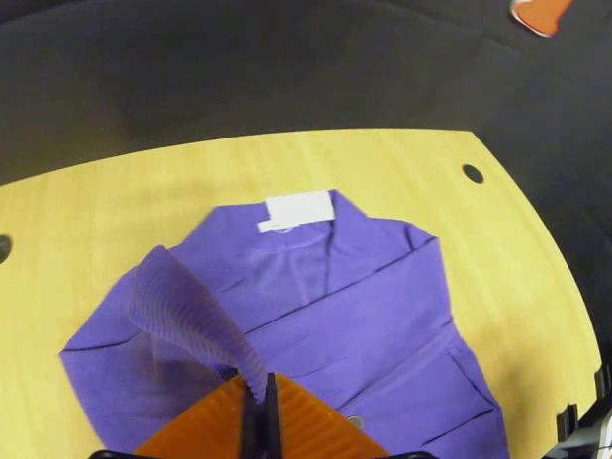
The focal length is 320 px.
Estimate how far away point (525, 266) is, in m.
0.445
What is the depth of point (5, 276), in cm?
37.2
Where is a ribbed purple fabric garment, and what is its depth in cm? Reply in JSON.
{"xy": [341, 315], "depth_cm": 37.4}
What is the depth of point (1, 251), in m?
0.390
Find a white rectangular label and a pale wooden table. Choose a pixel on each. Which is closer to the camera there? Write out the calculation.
White rectangular label: pixel (299, 210), depth ~ 44.9 cm
Pale wooden table: pixel (25, 285), depth ~ 37.4 cm
Depths: 37.4 < 44.9
Closer to the camera: pale wooden table
